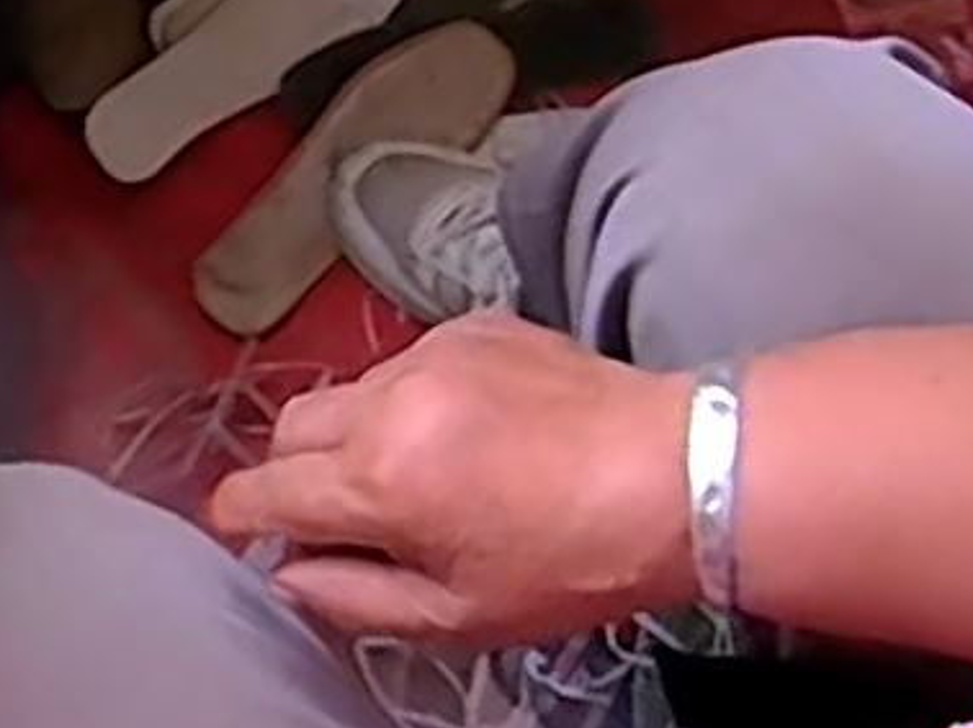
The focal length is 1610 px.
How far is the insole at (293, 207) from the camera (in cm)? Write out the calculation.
Opposite edges: (200, 306), (497, 38)
Real size ≈ 23.0 cm
Size in pixels = √((497 - 200)² + (306 - 38)²) = 400 px
Distance from the camera = focal length · real size / size in pixels = 1610 · 23.0 / 400 = 92.6 cm
